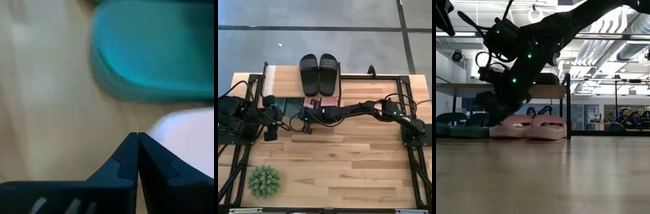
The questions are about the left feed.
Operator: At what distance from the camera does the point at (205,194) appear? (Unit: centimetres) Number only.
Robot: 3.6
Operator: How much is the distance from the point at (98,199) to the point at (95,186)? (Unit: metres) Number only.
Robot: 0.003
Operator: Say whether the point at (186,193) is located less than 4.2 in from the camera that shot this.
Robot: Yes.
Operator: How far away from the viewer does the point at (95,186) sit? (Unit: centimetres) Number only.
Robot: 3.5
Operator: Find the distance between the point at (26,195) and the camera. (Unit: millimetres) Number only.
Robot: 36
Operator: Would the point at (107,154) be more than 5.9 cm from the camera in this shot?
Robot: Yes.
